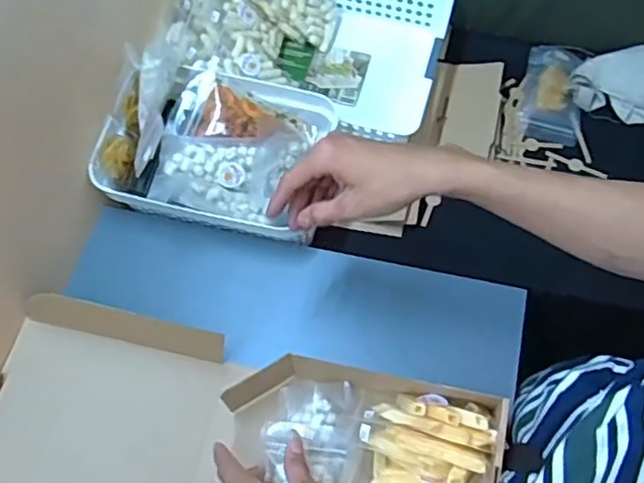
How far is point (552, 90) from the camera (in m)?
0.882
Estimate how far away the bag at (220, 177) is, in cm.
69.3
